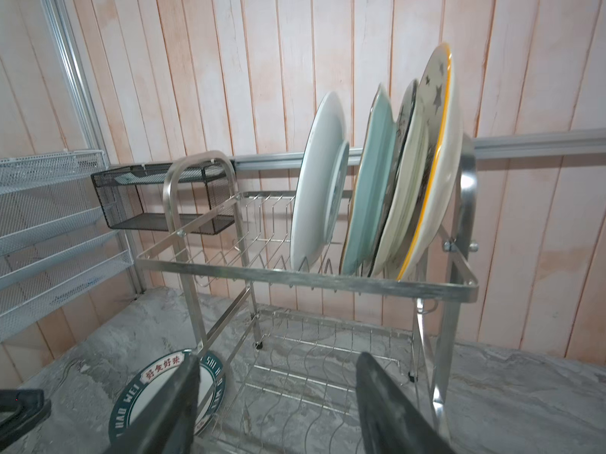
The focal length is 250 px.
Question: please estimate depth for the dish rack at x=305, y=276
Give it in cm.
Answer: around 21.5 cm

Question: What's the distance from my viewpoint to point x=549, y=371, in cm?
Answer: around 51.0 cm

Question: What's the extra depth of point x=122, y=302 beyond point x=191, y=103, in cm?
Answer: around 17.2 cm

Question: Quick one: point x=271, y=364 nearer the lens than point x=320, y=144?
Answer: no

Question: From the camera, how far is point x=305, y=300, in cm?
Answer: around 68.4 cm

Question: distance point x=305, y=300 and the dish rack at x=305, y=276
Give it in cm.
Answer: around 49.1 cm

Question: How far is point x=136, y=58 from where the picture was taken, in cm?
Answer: around 58.4 cm

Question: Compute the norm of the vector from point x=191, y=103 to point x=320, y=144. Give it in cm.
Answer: around 50.3 cm

